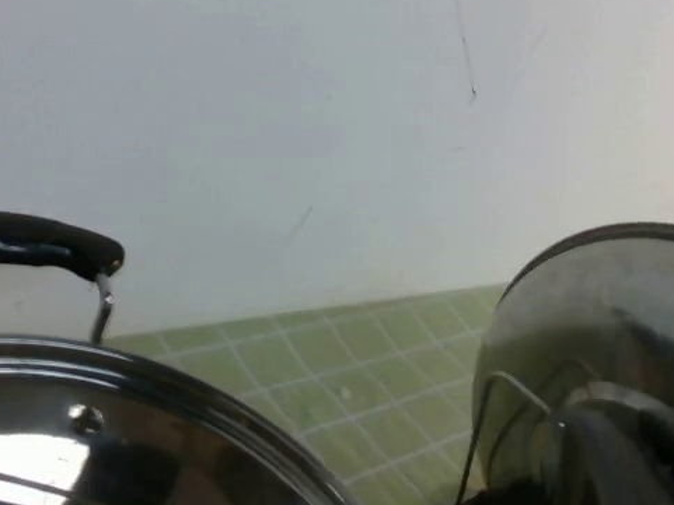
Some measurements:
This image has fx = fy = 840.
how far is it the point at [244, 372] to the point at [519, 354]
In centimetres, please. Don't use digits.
Nineteen centimetres.
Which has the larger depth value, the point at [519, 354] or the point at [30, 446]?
The point at [519, 354].
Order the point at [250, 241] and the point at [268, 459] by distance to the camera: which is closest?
The point at [268, 459].
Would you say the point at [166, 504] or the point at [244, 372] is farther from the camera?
The point at [244, 372].
